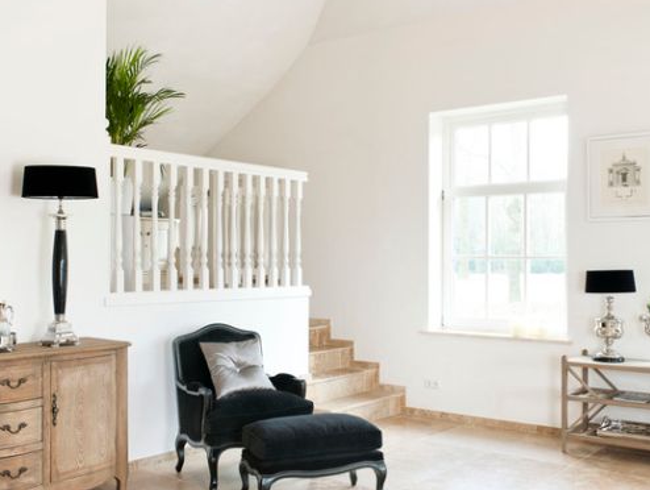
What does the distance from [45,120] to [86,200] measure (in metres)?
0.51

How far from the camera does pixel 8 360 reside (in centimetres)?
366

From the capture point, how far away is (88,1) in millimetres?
4555

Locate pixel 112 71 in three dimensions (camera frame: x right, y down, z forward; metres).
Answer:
(-1.50, -1.22, 5.33)

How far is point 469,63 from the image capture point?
6.13 m

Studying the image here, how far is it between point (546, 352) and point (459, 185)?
1608 mm

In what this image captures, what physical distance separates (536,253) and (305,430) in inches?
112

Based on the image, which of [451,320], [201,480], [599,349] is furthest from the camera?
[451,320]

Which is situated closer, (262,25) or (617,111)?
(617,111)

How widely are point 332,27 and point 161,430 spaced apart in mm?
3949

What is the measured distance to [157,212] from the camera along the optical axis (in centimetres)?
498

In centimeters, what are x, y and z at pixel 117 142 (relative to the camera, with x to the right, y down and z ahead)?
(-145, -71, 530)

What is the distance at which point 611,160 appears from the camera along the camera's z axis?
541 centimetres

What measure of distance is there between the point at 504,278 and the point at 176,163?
2797 millimetres

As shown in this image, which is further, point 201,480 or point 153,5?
point 153,5

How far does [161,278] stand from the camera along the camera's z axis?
211 inches

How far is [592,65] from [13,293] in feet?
13.9

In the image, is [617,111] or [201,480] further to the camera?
[617,111]

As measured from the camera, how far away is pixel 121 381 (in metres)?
4.16

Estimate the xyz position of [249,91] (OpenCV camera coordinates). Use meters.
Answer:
(-0.73, -1.48, 7.30)

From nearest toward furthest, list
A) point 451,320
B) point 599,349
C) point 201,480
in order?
point 201,480 < point 599,349 < point 451,320

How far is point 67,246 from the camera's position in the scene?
4.40 meters

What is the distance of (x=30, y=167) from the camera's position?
13.1 ft
